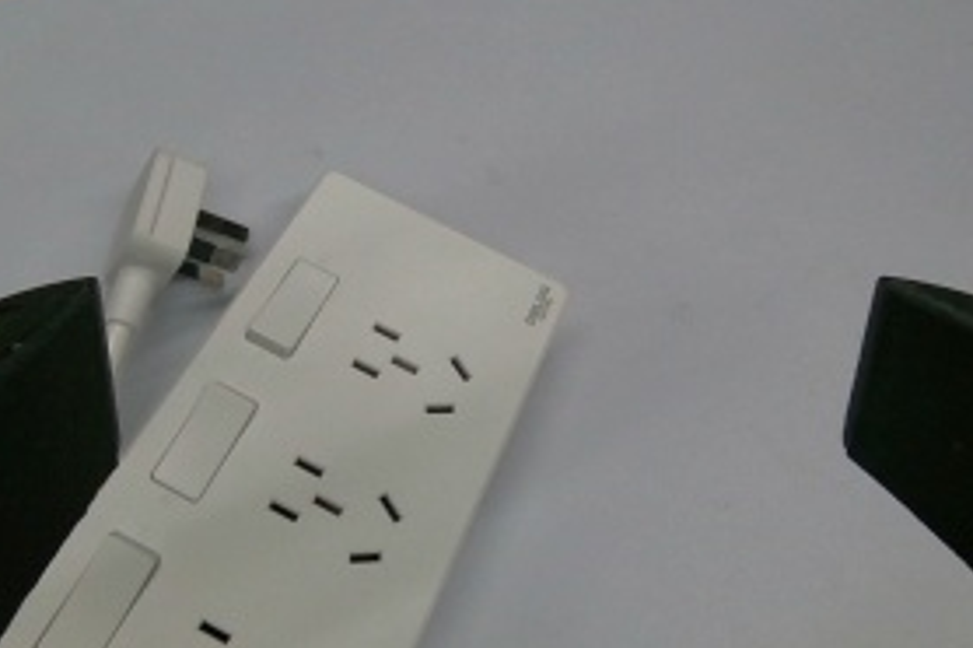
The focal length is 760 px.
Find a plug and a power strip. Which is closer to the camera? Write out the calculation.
Plug: at (176, 239), depth ≈ 21.3 cm
Power strip: at (232, 600), depth ≈ 17.9 cm
Depths: 17.9 < 21.3
Closer to the camera: power strip
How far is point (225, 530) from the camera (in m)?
0.18
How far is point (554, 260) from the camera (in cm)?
26.5
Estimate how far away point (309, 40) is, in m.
0.29
